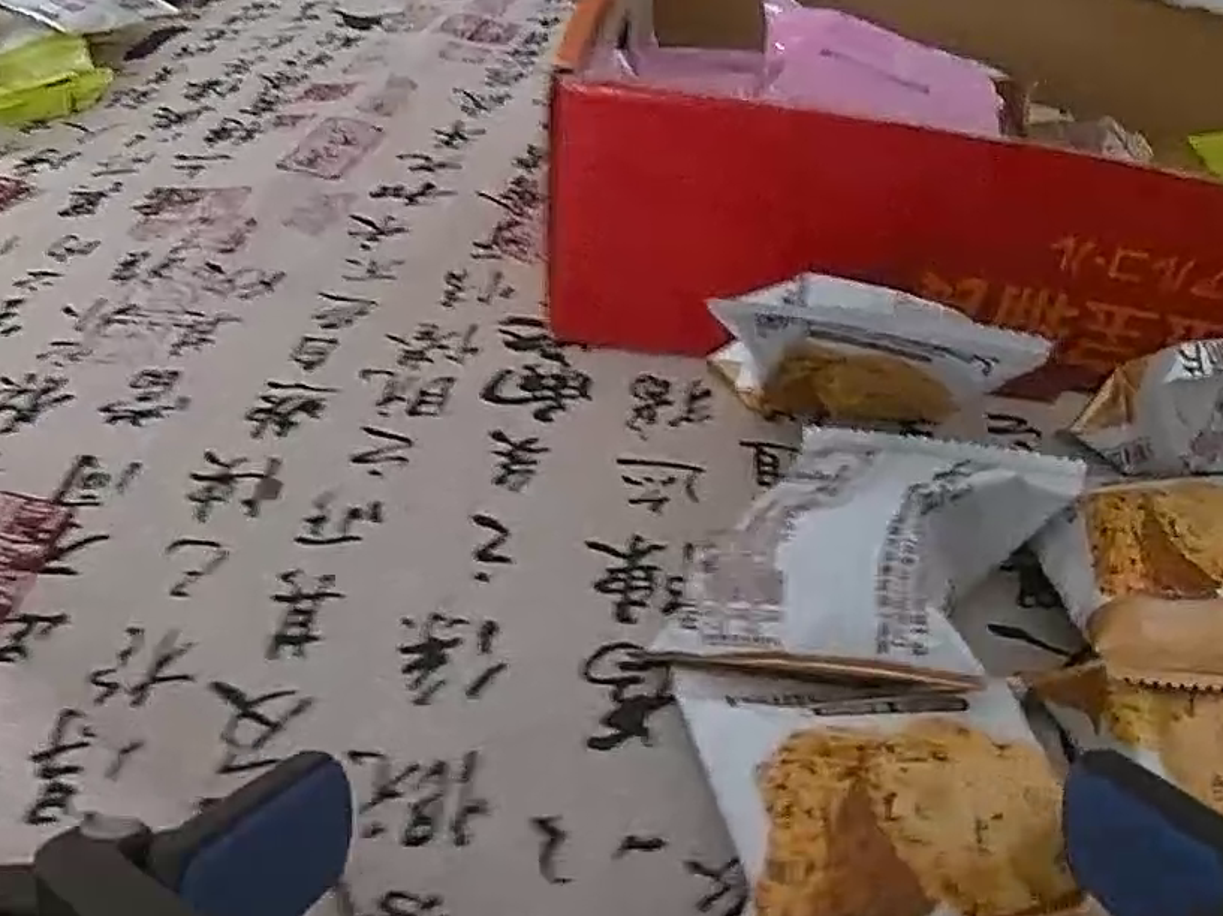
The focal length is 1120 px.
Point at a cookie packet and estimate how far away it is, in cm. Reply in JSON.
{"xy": [818, 346], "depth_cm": 22.4}
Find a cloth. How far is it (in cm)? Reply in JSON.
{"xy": [151, 448], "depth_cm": 22.7}
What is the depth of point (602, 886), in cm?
16.3
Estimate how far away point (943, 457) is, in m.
0.209
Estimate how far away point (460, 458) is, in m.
0.237
